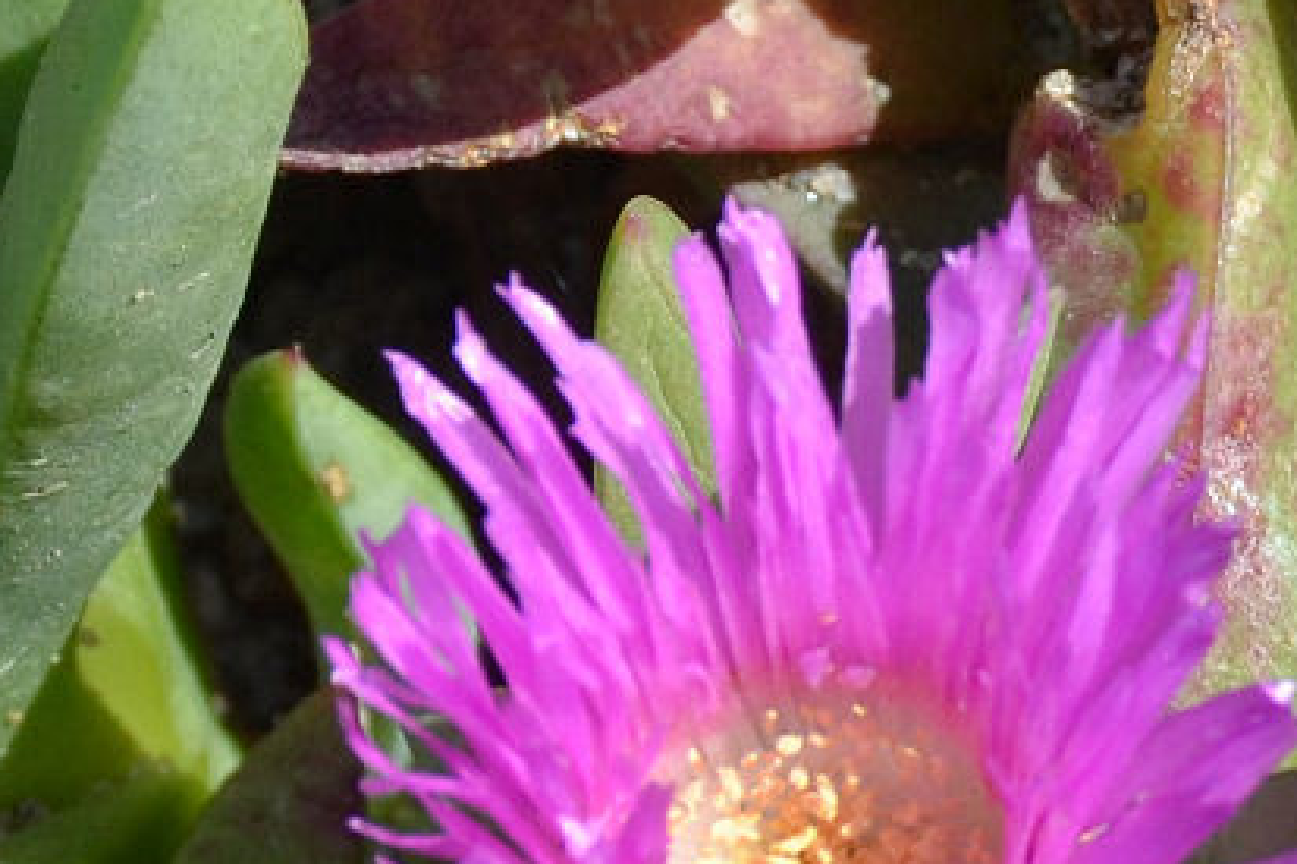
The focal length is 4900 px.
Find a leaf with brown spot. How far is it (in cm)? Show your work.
Pixel: (664, 48)
Endpoints: (299, 92), (1009, 17)
Size in the image = sqrt((1009 - 299)**2 + (92 - 17)**2) = 714 px
Physical size ~ 3.2 cm
Distance from the camera = focal length * physical size / size in the image = 4900 * 3.2 / 714 = 22.0 cm
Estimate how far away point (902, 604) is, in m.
0.195
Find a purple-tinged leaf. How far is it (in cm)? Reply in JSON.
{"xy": [1245, 284], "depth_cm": 21.0}
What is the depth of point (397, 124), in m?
0.220
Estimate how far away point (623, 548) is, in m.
0.194
